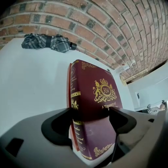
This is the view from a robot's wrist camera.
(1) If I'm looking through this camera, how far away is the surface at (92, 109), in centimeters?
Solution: I'd say 9.6 centimeters.
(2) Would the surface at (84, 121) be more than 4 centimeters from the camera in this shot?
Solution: Yes
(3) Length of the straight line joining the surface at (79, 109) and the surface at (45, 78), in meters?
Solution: About 0.138 meters.
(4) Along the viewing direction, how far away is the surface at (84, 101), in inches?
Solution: Somewhere near 3.1 inches.
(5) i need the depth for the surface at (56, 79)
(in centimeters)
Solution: Approximately 15.3 centimeters.
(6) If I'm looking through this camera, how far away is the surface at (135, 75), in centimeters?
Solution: It's about 38.7 centimeters away.
